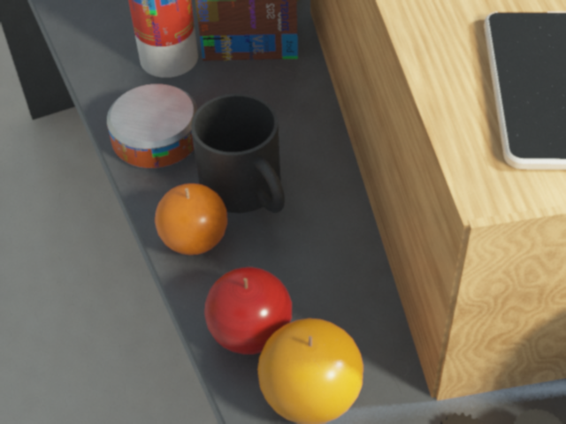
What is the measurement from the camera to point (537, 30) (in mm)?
656

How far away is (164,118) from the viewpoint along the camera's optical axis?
0.869m

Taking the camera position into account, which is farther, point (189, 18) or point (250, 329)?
point (189, 18)

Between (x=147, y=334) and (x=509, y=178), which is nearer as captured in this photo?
(x=509, y=178)

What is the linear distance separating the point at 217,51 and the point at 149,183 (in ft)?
0.580

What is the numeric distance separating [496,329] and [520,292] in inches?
1.64

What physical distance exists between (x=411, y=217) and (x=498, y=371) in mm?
131

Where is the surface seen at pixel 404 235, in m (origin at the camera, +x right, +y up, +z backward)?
(0.093, -0.018, -0.723)

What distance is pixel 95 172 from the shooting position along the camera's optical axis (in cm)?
187.5

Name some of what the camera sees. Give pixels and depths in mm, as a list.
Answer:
- mug [239,170]: 796 mm

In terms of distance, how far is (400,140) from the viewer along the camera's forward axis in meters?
0.688

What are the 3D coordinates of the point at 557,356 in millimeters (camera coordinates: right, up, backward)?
(202, -107, -695)

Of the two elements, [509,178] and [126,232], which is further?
[126,232]

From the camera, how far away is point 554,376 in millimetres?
719

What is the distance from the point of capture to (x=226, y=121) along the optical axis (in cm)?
84.9

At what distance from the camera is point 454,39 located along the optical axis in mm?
665

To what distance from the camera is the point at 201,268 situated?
801mm

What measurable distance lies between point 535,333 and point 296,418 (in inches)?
7.04
